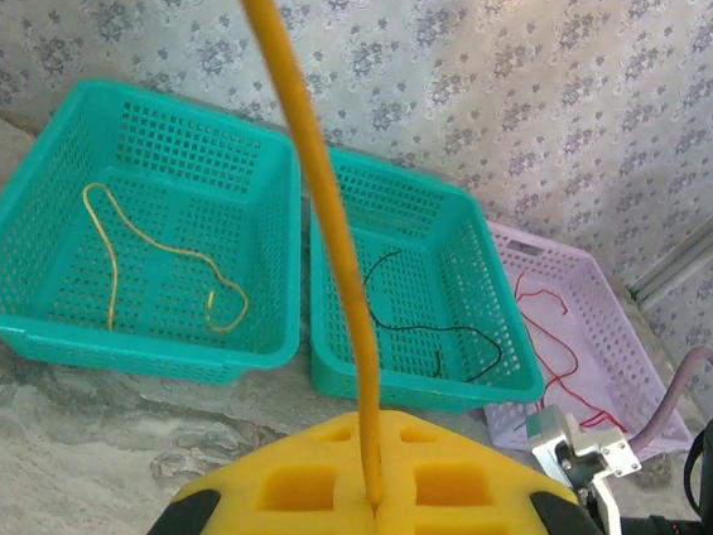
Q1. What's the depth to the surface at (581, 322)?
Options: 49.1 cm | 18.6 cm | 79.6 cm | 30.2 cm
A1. 79.6 cm

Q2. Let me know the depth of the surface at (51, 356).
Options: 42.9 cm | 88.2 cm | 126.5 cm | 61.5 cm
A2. 42.9 cm

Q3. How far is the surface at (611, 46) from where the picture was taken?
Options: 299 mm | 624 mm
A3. 624 mm

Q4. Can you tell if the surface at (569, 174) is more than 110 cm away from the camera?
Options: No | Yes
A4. No

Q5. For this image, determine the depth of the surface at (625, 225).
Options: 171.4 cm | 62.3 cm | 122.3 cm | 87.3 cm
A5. 87.3 cm

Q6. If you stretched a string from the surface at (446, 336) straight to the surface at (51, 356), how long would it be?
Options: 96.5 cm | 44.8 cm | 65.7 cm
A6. 44.8 cm

